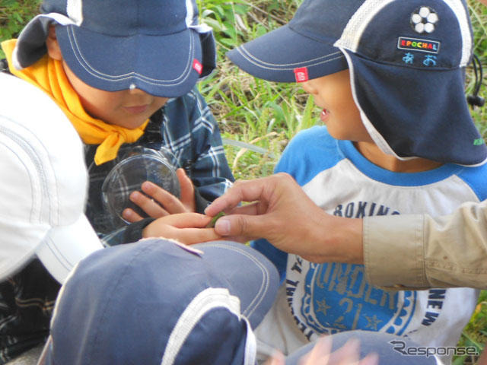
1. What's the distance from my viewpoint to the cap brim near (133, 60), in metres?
1.161m
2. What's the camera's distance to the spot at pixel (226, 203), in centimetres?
114.2cm
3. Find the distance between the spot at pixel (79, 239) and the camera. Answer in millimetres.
988mm
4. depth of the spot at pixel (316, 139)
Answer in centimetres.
120.4cm
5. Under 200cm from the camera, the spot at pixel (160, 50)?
yes
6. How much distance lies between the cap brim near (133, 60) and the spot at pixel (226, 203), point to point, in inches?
8.6in
